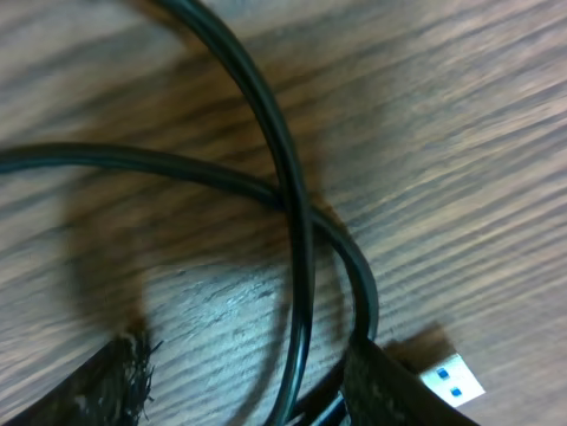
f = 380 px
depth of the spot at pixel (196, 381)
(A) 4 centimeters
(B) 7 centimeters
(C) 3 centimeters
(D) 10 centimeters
(D)
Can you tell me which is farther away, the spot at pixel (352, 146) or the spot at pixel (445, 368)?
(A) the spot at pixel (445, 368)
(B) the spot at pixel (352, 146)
(A)
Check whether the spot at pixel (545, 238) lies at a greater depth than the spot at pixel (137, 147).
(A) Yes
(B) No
(A)
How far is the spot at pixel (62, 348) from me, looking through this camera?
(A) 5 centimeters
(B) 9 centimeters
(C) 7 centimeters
(B)
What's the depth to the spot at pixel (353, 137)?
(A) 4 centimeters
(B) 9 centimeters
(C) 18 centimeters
(B)
